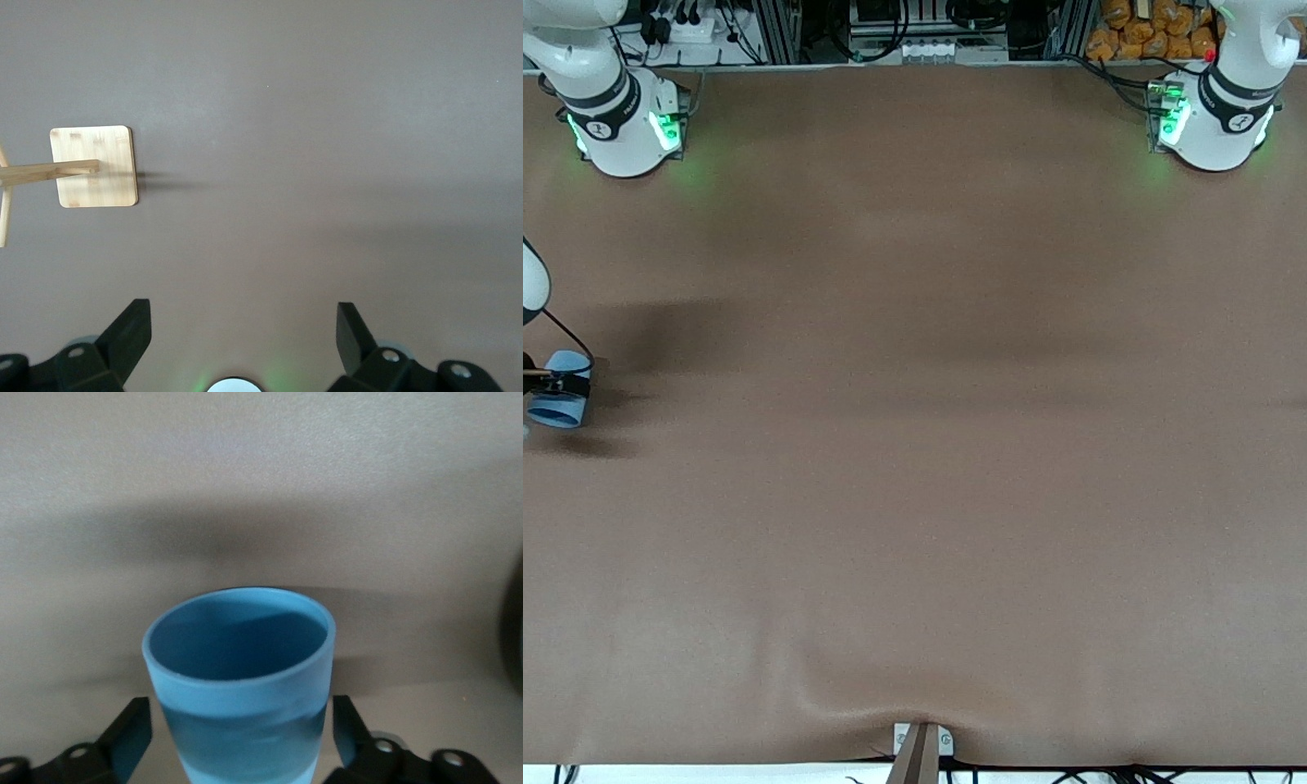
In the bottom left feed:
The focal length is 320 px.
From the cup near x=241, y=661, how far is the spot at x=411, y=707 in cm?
10.4cm
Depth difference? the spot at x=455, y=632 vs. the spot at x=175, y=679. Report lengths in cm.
5.8cm
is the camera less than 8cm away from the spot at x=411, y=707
No
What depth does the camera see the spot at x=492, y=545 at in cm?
15.1cm
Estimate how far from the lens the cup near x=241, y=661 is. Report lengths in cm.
17.5cm
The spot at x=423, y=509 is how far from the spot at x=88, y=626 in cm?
18.5cm
